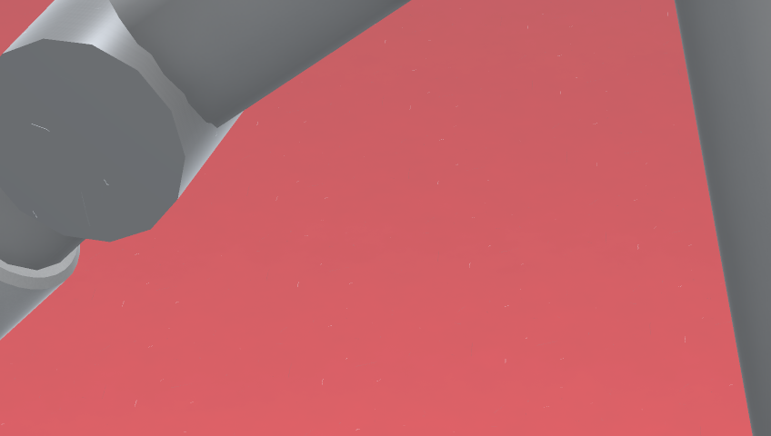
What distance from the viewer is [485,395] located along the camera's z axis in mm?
2502

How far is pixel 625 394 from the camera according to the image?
8.189 ft

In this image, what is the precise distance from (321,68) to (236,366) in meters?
0.73

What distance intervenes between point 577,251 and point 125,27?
203.1cm

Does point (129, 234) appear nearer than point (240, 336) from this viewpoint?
Yes

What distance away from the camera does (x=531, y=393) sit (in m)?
2.50

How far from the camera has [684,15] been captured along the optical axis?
2.243 feet

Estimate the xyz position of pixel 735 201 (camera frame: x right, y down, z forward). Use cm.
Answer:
(10.6, -0.5, 70.1)

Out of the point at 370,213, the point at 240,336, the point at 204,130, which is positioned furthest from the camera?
the point at 370,213

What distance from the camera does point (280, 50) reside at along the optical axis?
2.399 ft

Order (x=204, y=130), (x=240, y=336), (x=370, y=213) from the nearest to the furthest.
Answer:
(x=204, y=130) < (x=240, y=336) < (x=370, y=213)

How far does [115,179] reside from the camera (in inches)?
29.88

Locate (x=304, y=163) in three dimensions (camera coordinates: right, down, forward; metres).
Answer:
(-0.104, -0.069, 2.957)

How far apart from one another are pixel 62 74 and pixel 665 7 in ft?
8.67

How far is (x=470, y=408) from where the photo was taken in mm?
2482

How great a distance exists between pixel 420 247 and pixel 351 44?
0.56 meters

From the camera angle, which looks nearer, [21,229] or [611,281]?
[21,229]

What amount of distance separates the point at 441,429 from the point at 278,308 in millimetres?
305

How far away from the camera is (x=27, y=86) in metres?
0.75

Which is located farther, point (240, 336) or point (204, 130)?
point (240, 336)

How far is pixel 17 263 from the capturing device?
807 millimetres

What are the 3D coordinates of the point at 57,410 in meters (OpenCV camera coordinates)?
(-0.354, 0.207, 2.501)
